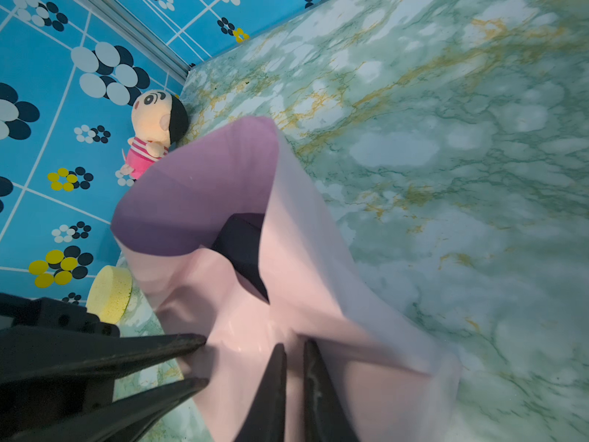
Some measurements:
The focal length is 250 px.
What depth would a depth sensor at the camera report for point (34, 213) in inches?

19.3 in.

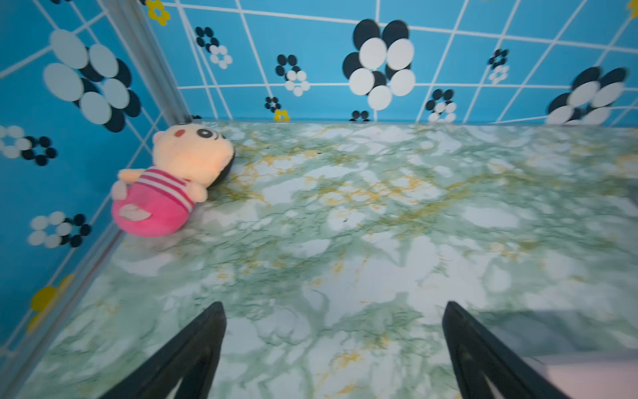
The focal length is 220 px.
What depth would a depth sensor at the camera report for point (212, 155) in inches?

13.5 in.

